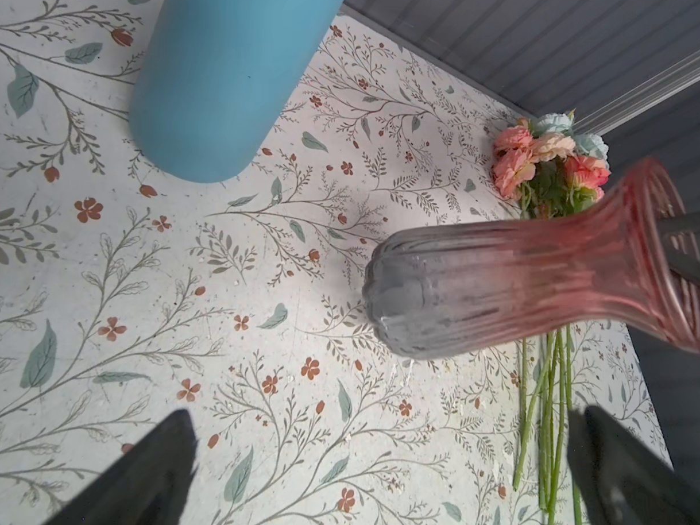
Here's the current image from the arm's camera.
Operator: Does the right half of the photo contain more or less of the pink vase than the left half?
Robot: more
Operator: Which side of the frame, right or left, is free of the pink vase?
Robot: left
